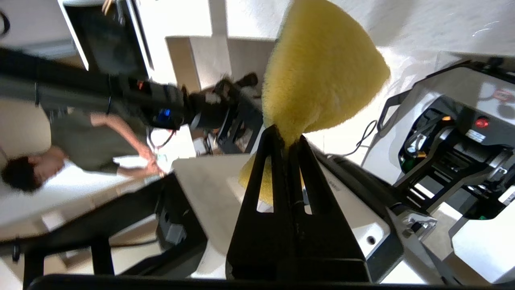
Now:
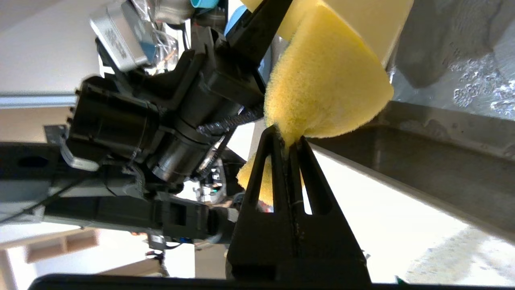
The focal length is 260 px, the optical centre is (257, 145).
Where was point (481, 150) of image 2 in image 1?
out of view
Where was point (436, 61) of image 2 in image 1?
out of view
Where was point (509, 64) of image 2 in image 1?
out of view
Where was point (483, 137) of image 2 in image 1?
out of view
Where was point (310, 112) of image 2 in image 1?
moved
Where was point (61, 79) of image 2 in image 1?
[25, 28]
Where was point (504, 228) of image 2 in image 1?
out of view
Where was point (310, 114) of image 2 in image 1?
moved
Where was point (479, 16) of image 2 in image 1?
out of view
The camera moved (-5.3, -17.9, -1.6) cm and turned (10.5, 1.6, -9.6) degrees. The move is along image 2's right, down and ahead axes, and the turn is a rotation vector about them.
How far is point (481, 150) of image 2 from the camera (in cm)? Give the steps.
Match in image 1: out of view, so can't triangulate
Depth ≈ 36.7 cm
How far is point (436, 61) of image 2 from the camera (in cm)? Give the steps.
Match in image 1: out of view, so can't triangulate
Depth ≈ 42.2 cm
